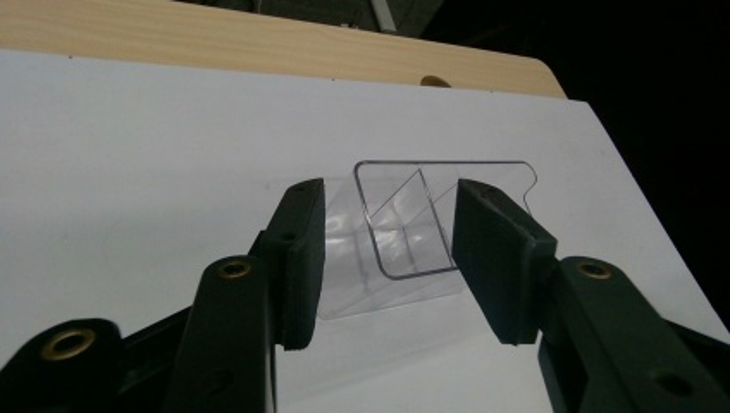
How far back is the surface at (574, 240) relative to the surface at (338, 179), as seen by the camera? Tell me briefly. 8.2 cm more distance.
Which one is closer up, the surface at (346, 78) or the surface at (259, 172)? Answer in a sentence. The nearer one is the surface at (259, 172).
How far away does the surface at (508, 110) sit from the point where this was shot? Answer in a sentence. The depth is 43.6 cm.
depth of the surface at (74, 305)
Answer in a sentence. The camera is 19.9 cm from the surface at (74, 305).
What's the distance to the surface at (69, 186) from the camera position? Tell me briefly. About 22.3 cm from the camera.
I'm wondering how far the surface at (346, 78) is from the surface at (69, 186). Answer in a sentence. That's roughly 25.6 cm.
